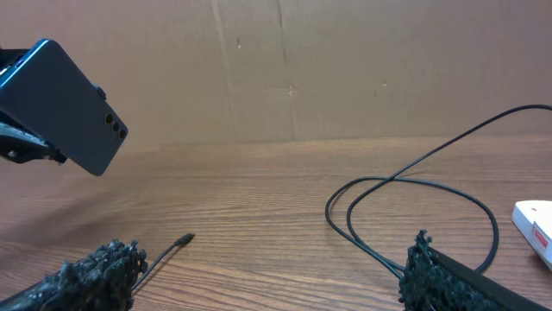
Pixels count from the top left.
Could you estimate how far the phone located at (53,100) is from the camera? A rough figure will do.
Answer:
~27 centimetres
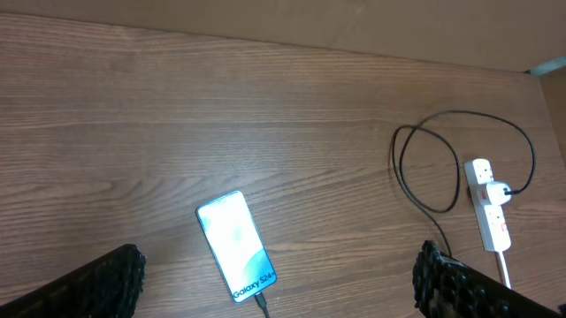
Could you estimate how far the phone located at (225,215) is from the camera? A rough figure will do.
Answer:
~45 centimetres
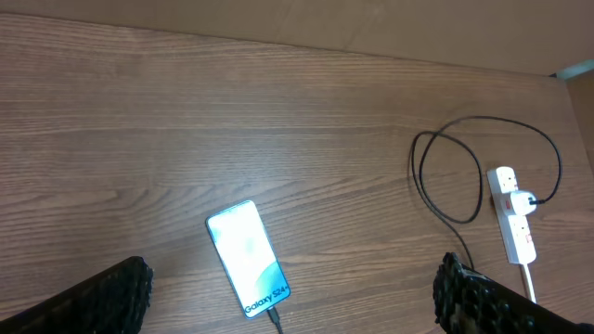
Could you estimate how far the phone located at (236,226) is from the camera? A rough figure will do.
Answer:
~45 centimetres
